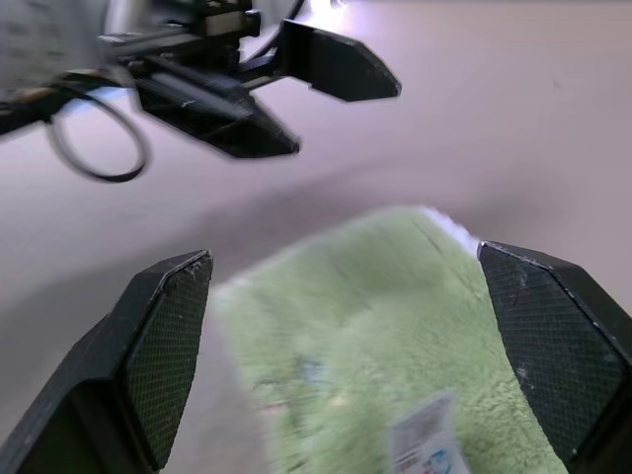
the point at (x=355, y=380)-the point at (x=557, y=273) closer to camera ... point at (x=557, y=273)
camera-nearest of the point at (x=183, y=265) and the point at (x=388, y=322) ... point at (x=183, y=265)
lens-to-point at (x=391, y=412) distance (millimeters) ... 141
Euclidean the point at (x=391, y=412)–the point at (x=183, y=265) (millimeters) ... 99
